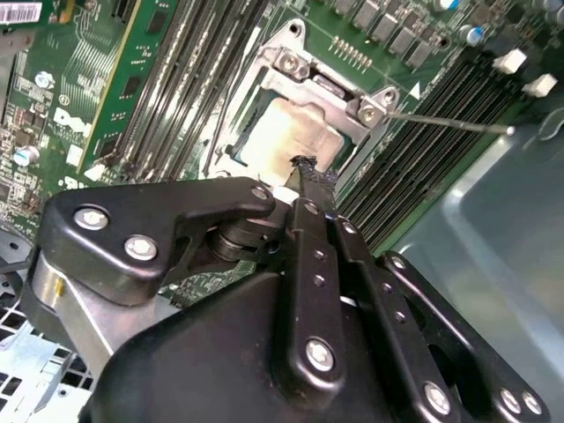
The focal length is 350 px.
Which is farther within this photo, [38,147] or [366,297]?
[38,147]

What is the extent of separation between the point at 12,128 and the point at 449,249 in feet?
0.779

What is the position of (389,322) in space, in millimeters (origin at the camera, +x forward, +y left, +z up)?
(80, -25, -26)

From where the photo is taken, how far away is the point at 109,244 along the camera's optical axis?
67 mm

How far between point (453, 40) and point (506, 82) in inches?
1.25

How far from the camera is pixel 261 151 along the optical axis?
18.0cm

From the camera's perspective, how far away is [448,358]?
0.096m

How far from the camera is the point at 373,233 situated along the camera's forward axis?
0.699 feet

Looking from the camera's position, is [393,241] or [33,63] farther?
[393,241]

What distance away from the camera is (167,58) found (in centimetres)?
16.0

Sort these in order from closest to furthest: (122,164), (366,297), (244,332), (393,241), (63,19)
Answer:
1. (244,332)
2. (366,297)
3. (63,19)
4. (122,164)
5. (393,241)

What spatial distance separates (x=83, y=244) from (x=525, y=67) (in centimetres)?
18.2

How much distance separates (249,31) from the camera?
15.7cm

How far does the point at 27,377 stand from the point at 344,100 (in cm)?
25.5

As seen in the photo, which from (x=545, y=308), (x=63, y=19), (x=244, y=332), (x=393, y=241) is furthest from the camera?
(x=393, y=241)

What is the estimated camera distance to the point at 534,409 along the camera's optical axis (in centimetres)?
8.1

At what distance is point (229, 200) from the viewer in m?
0.103

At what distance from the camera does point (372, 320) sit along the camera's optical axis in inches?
3.31

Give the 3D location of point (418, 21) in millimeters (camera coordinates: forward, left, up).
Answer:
(155, -62, 84)

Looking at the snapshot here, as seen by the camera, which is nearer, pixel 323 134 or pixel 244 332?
pixel 244 332

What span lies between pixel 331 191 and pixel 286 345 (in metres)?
0.099

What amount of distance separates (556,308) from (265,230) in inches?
4.25

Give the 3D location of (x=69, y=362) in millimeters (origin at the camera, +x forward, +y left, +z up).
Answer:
(209, 128, -92)
